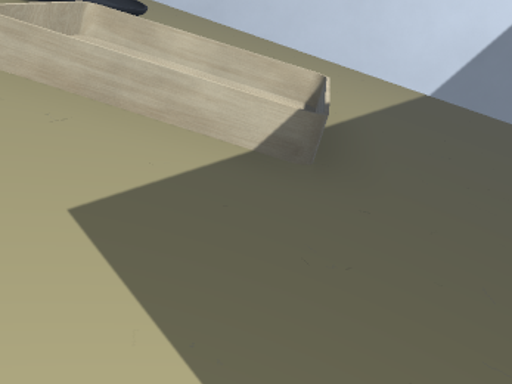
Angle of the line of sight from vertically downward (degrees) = 71
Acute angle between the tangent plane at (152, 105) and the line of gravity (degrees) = 0
